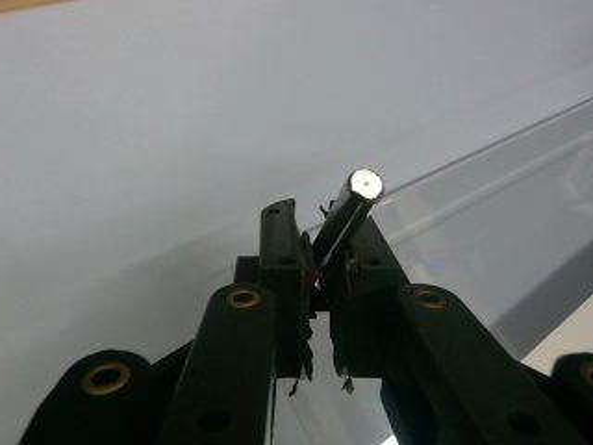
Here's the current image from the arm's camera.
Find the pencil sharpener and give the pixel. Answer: can't see any pencil sharpener
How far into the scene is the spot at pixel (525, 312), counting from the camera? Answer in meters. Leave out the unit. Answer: 0.166
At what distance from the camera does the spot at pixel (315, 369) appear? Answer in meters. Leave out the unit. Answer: 0.125
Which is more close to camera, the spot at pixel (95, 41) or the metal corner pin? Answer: metal corner pin
